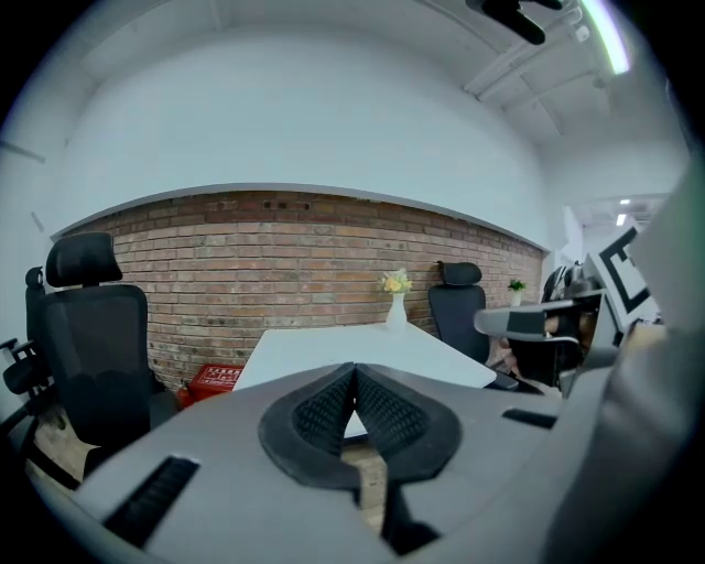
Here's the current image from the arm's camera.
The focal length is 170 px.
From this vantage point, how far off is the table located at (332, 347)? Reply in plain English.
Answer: About 666mm from the camera.
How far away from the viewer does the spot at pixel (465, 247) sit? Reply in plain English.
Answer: Maybe 1097mm.
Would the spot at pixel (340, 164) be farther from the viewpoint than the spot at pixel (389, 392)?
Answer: yes
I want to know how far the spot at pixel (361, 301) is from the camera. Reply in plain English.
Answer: The spot at pixel (361, 301) sits about 913mm away.
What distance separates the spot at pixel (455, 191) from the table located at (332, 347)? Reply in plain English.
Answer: roughly 1121mm
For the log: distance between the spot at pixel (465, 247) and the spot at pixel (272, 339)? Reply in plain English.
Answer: Best guess: 1378mm.
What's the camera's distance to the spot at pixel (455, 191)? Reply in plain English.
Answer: About 858mm from the camera.
